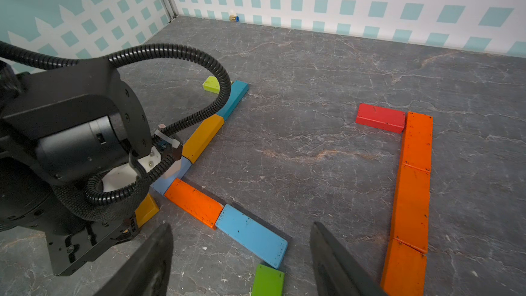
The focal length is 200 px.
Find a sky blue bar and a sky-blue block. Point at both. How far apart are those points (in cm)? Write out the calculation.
Sky blue bar: at (235, 224), depth ≈ 25.3 cm
Sky-blue block: at (160, 188), depth ≈ 30.1 cm
Gap across the image ≈ 11.5 cm
Depth gap = 30.1 - 25.3 = 4.8 cm
Straight-line distance = √(gap across the image² + depth gap²) = √(11.5² + 4.8²) = 12.5 cm
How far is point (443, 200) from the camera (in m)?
0.237
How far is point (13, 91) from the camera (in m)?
0.118
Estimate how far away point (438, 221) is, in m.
0.227
